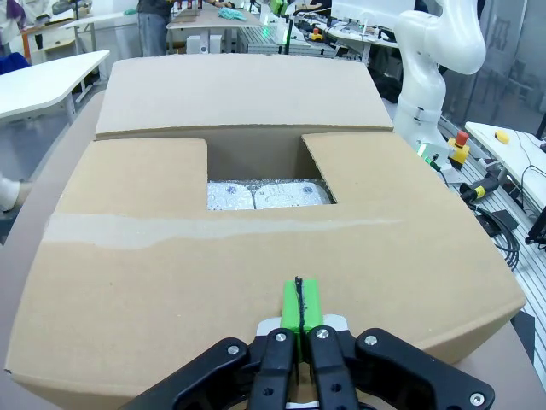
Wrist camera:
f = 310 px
What distance separates the surface at (350,327) from the camera in mm? Its depth is about 154 mm.
Is it the surface at (335,184) or the surface at (222,98) that's farther from the camera? The surface at (222,98), it's more distant.
How long would a straight line from the surface at (194,196) to the surface at (331,134) be in mm? I get 176 mm.
At what distance from the camera does the surface at (194,196) appear in mm? 230 mm from the camera.
Work out which of the surface at (526,121) and the surface at (331,134) is closer to the camera. It looks like the surface at (331,134) is nearer.
